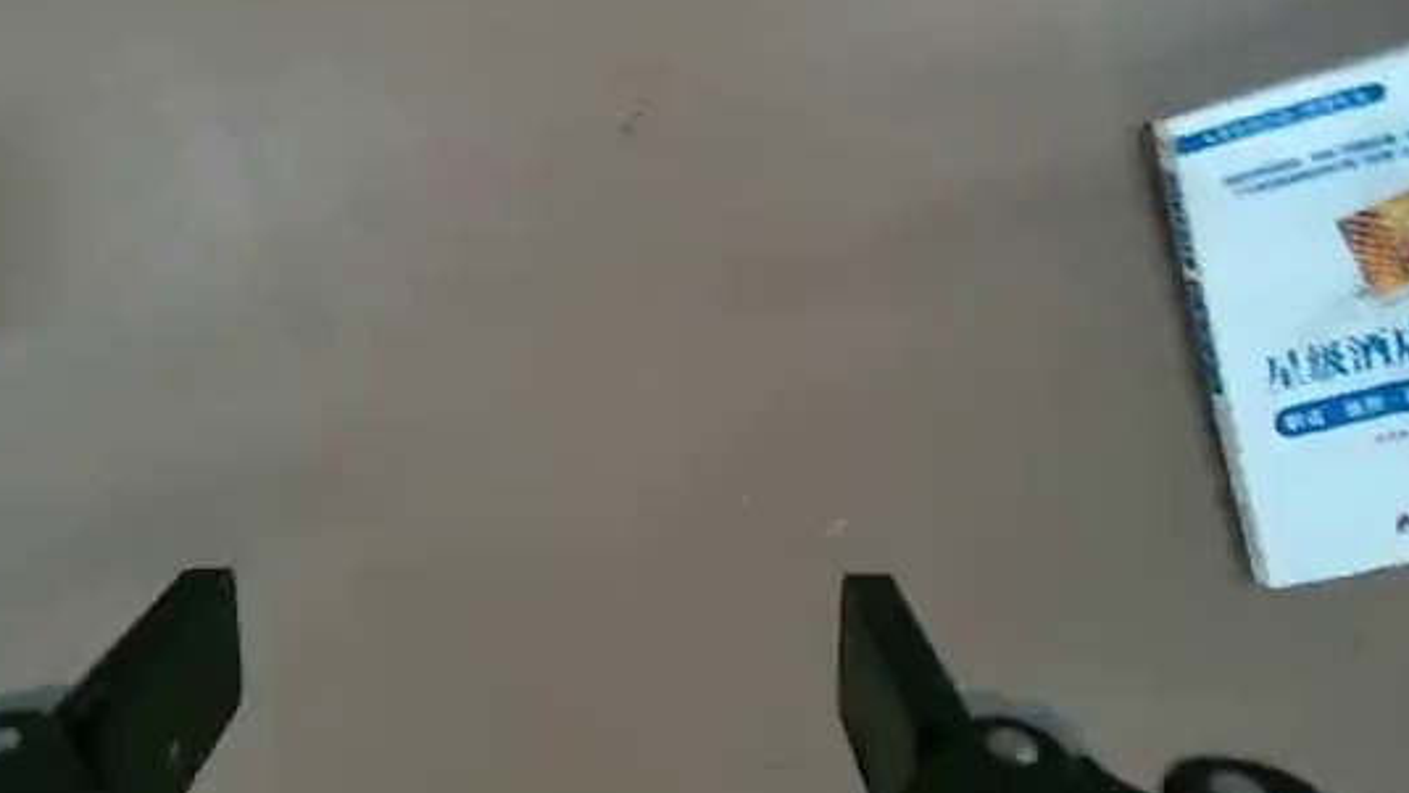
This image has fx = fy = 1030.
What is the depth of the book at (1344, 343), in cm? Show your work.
Actual size ~ 22.9 cm
Edges: (1293, 82), (1389, 566)
Size in the image = sqrt((1389 - 1293)**2 + (566 - 82)**2) = 493 px
Distance from the camera = focal length * actual size / size in the image = 1030 * 22.9 / 493 = 47.8 cm
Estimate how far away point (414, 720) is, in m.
0.530
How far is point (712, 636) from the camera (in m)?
0.520
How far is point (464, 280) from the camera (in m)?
0.499
